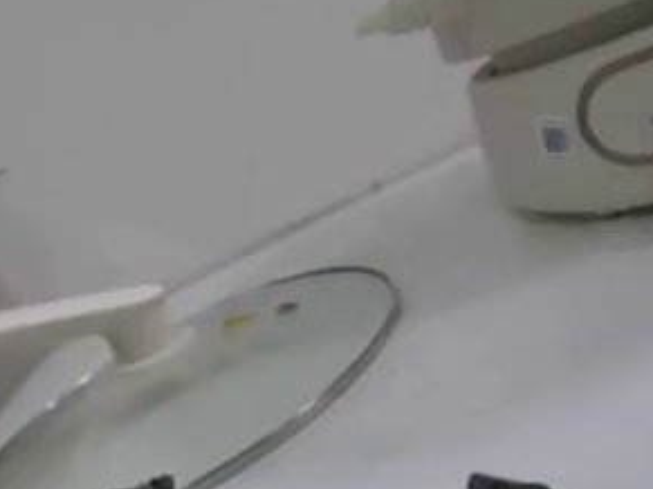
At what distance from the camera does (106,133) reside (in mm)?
726

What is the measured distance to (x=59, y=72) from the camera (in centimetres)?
71.2

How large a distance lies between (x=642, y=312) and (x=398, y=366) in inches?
4.19

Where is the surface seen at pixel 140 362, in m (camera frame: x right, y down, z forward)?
(-0.113, 0.071, 0.434)

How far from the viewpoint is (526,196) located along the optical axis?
0.422 m

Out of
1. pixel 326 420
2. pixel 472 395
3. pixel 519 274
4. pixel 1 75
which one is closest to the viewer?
pixel 472 395

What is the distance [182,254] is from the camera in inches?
29.71

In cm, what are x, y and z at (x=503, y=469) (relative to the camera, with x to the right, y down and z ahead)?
(5.7, 7.3, 23.6)

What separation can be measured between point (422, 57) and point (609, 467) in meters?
0.569

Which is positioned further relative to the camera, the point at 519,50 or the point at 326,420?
the point at 519,50

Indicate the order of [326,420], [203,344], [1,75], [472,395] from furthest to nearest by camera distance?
[1,75] > [203,344] > [326,420] > [472,395]

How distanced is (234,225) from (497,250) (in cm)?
37.9

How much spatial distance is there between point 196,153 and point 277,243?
4.75 inches

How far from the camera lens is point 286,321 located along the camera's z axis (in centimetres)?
46.5

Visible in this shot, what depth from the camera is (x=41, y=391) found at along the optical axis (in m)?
0.604

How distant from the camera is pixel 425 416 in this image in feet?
0.942

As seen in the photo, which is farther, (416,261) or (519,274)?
(416,261)

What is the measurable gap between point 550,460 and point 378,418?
8.9 cm

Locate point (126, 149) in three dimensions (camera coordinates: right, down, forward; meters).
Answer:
(-0.199, -0.093, 0.730)

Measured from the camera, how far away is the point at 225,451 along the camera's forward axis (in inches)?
13.02

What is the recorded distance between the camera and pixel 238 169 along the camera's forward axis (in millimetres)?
740

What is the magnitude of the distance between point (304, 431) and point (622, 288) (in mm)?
148

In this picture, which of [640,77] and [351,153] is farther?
[351,153]
